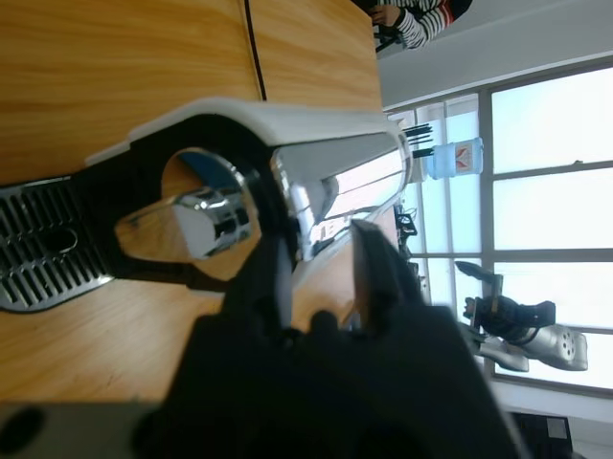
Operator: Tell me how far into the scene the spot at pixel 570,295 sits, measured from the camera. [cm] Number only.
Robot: 205.9
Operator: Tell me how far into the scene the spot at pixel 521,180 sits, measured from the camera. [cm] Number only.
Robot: 199.7
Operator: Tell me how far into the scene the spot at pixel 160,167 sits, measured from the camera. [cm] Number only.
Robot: 15.2
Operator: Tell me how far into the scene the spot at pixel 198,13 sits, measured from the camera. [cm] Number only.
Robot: 32.5
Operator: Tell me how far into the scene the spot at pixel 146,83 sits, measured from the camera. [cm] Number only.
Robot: 27.3
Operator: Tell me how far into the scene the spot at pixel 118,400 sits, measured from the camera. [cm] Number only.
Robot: 25.0
